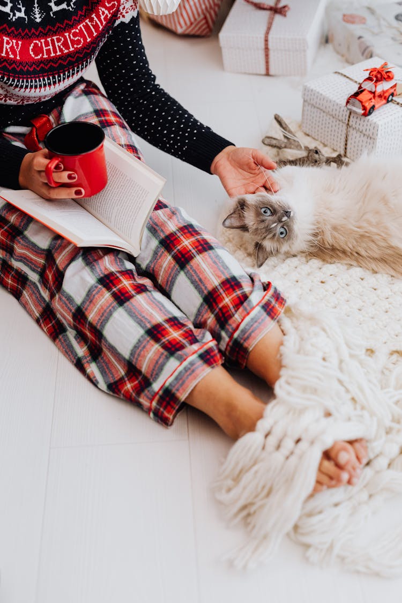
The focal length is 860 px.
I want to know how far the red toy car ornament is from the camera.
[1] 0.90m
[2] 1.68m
2
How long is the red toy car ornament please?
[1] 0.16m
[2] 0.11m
2
